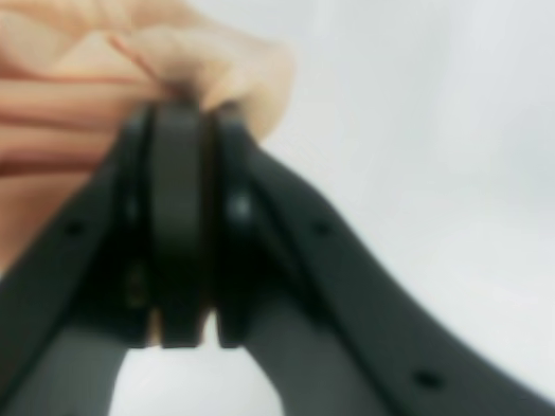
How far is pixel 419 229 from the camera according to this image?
20.1cm

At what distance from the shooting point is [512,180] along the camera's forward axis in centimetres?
19.9

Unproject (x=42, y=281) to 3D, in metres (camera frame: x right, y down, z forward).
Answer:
(-0.030, 0.009, 0.072)

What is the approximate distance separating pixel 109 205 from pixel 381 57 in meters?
0.13

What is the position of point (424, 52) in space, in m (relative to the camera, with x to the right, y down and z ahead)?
(0.046, -0.051, 0.193)

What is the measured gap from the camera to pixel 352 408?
6.7 centimetres

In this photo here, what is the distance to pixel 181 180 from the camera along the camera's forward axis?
0.09 meters

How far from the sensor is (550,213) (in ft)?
0.66

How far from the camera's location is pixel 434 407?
0.06 meters

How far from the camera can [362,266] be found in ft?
0.26

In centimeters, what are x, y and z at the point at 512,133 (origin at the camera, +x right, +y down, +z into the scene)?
(7.4, -2.4, 19.7)

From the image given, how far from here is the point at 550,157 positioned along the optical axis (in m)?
0.20

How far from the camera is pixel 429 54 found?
0.635 ft

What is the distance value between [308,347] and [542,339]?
0.501ft
